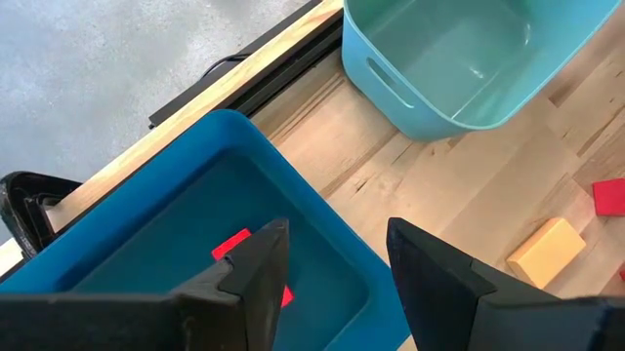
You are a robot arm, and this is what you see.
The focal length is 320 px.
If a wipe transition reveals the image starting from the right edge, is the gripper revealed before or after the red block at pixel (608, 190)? after
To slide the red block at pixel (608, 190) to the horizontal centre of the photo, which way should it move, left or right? left
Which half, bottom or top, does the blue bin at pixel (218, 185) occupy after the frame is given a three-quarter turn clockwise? bottom
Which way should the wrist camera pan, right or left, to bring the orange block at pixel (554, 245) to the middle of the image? right
